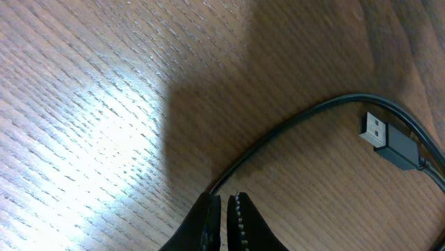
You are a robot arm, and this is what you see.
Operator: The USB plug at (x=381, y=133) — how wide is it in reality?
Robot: 1.4 cm.
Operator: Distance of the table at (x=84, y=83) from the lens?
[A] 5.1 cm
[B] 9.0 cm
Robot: B
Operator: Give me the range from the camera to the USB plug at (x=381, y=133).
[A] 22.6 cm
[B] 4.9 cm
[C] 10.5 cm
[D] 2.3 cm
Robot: C
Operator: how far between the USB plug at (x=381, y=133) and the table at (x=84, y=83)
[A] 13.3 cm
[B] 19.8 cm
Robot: A
